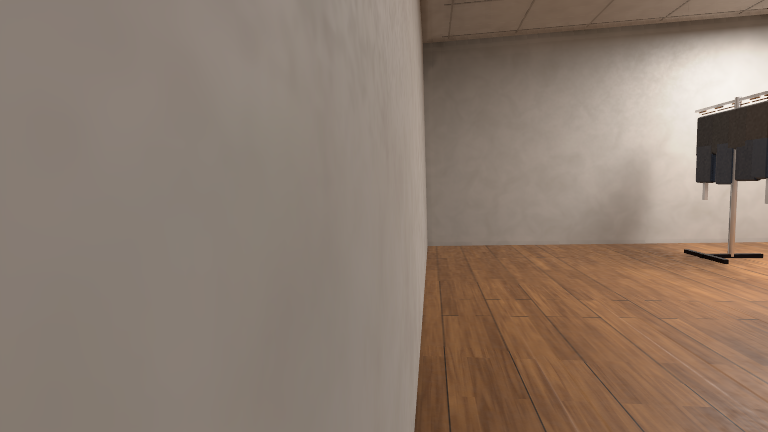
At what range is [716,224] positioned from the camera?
544.7 cm

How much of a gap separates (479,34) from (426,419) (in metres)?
5.47

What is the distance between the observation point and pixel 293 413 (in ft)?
0.82

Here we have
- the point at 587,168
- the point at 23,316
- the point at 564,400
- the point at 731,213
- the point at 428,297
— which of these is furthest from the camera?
the point at 587,168

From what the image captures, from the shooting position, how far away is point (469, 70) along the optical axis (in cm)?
570.9

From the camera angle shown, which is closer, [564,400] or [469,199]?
[564,400]

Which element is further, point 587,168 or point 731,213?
point 587,168

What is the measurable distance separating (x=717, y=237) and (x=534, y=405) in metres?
5.76

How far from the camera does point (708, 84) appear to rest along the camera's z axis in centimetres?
529.6

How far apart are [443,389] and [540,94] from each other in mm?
5123

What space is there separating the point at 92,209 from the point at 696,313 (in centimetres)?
363.6

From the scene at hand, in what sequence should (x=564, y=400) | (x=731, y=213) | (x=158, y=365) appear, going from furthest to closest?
(x=731, y=213) > (x=564, y=400) > (x=158, y=365)

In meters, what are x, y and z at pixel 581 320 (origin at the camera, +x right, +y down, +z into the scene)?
(1.445, 0.764, 2.660)

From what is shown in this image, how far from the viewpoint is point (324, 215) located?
331 millimetres

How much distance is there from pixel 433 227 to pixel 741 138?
3883mm

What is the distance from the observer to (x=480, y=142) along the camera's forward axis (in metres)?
5.79

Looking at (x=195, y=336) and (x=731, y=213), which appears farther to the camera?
(x=731, y=213)

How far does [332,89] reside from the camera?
1.207ft

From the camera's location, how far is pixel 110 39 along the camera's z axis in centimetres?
11.3

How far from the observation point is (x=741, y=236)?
5.42 m

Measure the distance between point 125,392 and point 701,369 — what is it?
2655 mm

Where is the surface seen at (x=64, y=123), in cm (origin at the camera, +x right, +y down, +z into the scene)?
(-8.6, -2.5, 9.8)

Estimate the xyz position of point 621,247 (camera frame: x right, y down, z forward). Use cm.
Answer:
(349.4, 46.3, 534.8)
